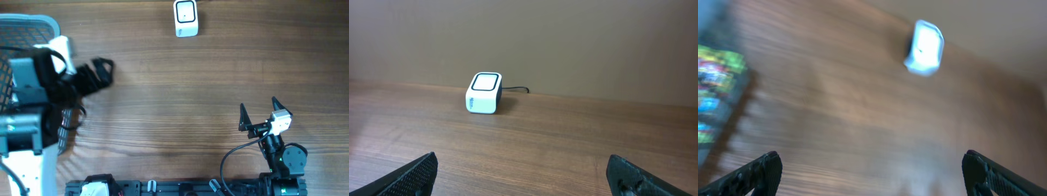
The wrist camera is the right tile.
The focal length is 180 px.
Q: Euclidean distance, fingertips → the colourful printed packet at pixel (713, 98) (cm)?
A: 35.0
